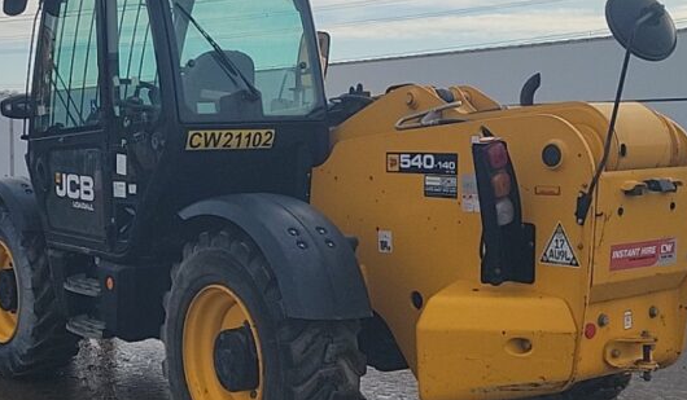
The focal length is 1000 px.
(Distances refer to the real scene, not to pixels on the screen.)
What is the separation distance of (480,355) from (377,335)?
943 millimetres

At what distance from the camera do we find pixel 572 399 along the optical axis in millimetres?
5155

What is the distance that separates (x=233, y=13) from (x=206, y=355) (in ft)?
5.75

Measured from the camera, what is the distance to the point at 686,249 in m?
4.38

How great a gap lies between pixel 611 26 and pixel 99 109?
2826 millimetres

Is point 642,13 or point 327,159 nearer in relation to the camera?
point 642,13

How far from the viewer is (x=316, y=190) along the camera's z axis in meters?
5.08

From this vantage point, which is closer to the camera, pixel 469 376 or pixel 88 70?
pixel 469 376

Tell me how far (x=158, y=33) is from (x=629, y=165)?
2310 mm

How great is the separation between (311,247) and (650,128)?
153 cm

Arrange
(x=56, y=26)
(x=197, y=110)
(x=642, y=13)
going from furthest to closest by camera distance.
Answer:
(x=56, y=26)
(x=197, y=110)
(x=642, y=13)

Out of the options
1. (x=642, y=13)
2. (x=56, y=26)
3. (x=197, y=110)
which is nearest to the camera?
(x=642, y=13)

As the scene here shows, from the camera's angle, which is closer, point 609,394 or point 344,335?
point 344,335

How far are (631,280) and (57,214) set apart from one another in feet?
11.2

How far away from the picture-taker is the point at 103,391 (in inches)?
240

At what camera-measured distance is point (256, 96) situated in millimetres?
5038

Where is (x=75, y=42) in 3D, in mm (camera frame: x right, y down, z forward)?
(-1533, -906, 5687)

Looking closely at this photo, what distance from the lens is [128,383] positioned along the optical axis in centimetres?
628

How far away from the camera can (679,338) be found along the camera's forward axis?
4438 mm

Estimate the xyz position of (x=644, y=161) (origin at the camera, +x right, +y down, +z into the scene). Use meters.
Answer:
(1.26, -0.16, 4.24)

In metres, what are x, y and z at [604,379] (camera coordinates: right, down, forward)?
(1.29, 0.89, 5.01)

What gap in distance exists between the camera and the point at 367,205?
4.76 meters

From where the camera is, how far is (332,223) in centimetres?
464
